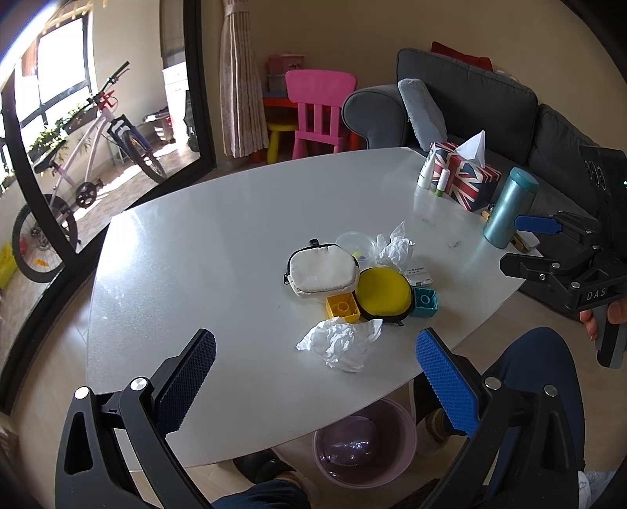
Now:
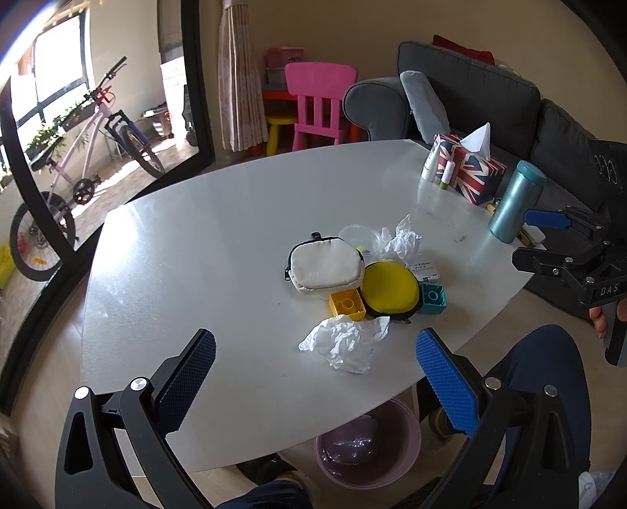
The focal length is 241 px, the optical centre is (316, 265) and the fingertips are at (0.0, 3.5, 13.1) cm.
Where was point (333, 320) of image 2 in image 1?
[329, 321]
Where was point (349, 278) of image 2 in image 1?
[344, 283]
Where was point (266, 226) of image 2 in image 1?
[266, 233]
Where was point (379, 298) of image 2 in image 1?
[373, 301]
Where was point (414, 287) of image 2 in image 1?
[406, 291]
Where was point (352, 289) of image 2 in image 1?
[348, 293]
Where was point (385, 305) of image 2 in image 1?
[378, 308]
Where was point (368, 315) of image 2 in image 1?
[363, 318]
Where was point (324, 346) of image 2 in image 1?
[321, 346]
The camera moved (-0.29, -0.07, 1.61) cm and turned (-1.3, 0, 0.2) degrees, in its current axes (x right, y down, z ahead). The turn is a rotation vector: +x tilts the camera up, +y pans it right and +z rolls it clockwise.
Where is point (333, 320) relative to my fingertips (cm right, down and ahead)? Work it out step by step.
Match in image 1: (329, 321)
Lens distortion: small
Corrected for the turn = (329, 321) rotated by (1.3, 0, -0.2) degrees = (329, 315)
Disparity in y = 315 - 320 = -5 px, too small to triangulate
Estimated depth ≈ 23.8 cm
Right of the camera = (x - centre x) * depth / focal length = (333 - 316) * 23.8 / 241 = 1.7 cm
Down from the camera = (y - centre y) * depth / focal length = (320 - 265) * 23.8 / 241 = 5.4 cm
Offset = (right, down, depth) - fingertips = (1.7, 5.4, 23.8) - (0.0, 3.5, 13.1) = (1.7, 1.9, 10.7) cm
Between the fingers? no
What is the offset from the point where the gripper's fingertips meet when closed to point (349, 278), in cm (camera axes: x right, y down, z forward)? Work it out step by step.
Match in image 1: (344, 283)
Lens distortion: small
Corrected for the turn = (344, 283) rotated by (1.3, 0, -0.2) degrees = (344, 277)
Disparity in x = 344 - 349 = -5 px, too small to triangulate
Estimated depth ≈ 25.1 cm
Right of the camera = (x - centre x) * depth / focal length = (349 - 316) * 25.1 / 241 = 3.4 cm
Down from the camera = (y - centre y) * depth / focal length = (278 - 265) * 25.1 / 241 = 1.4 cm
Offset = (right, down, depth) - fingertips = (3.4, 1.4, 25.1) - (0.0, 3.5, 13.1) = (3.4, -2.1, 12.0) cm
Between the fingers? no
